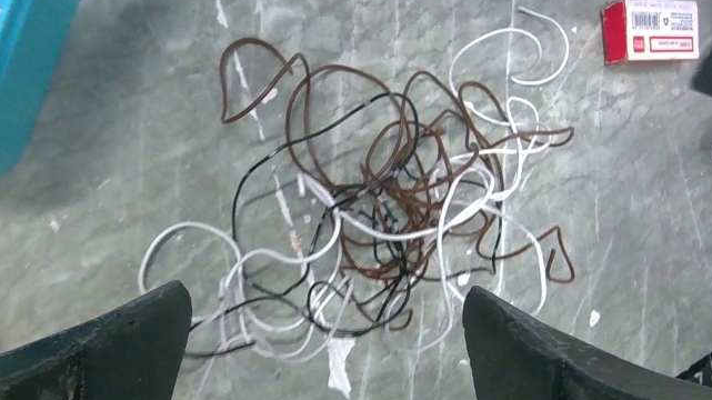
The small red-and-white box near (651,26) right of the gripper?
Yes.

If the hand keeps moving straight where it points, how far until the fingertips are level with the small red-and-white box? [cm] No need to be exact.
21 cm.

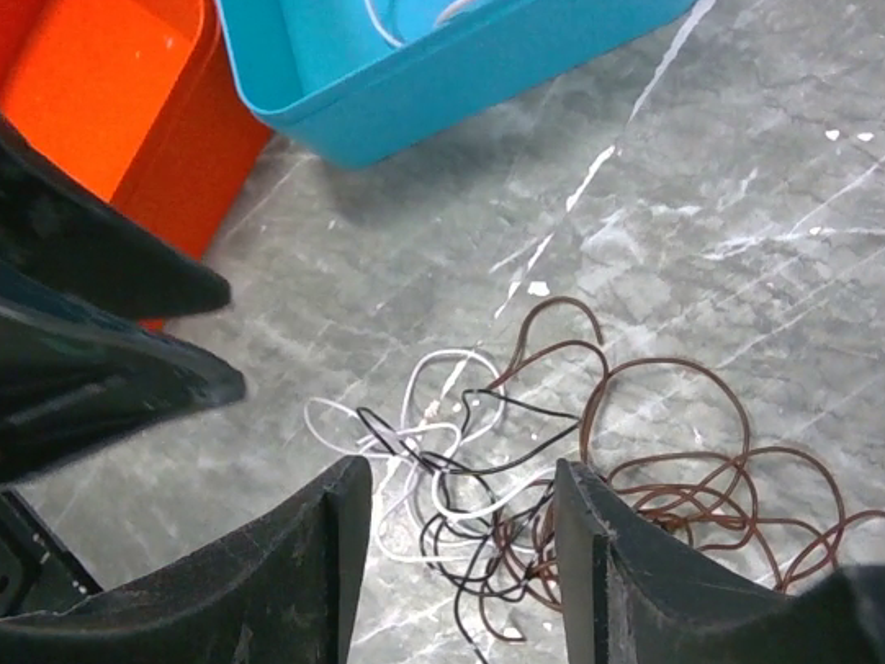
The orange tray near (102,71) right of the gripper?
No.

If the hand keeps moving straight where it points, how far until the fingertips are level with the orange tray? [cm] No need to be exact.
29 cm.

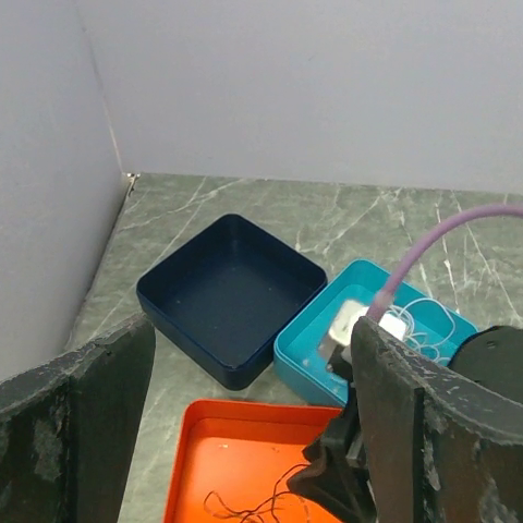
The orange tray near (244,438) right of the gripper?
No.

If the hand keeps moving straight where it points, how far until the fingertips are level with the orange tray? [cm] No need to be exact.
10 cm.

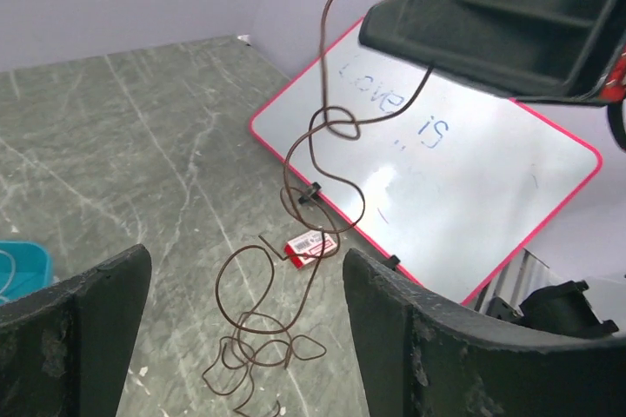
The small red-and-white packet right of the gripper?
Yes.

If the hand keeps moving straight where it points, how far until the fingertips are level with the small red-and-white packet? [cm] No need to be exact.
20 cm.

